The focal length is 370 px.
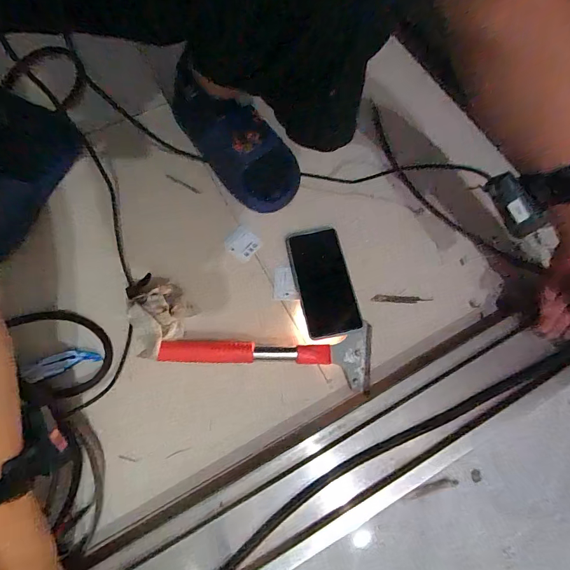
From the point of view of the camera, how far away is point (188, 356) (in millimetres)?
490

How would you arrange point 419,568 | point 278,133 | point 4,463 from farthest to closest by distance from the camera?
point 278,133 → point 419,568 → point 4,463

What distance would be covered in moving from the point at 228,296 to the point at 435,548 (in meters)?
0.406

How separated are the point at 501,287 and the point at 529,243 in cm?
10.5

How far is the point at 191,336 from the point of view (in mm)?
520

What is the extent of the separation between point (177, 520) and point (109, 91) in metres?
0.696

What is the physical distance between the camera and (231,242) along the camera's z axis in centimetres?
58.2

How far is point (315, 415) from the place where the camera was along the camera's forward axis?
0.478m

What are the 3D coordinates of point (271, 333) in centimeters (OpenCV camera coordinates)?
(-2.0, 7.0, 52.7)

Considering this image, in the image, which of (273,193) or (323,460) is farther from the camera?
(273,193)

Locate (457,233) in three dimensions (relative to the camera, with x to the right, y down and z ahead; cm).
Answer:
(27.3, -8.1, 57.8)

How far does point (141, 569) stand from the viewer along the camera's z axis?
1.301ft

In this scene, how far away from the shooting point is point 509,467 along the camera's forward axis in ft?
1.485

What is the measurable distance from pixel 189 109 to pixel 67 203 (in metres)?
0.254

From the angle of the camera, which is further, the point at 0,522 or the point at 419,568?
the point at 419,568

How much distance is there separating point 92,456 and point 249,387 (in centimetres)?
20.9

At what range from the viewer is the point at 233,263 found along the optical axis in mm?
570

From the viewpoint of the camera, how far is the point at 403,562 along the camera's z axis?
0.415 metres

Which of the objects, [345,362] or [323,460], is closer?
[323,460]

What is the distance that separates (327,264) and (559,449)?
37.8cm

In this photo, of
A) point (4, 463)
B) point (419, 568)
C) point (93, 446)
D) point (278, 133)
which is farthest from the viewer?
point (278, 133)

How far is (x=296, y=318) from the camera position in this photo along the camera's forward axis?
531 mm

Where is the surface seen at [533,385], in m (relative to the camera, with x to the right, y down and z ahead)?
(0.294, 0.119, 0.432)
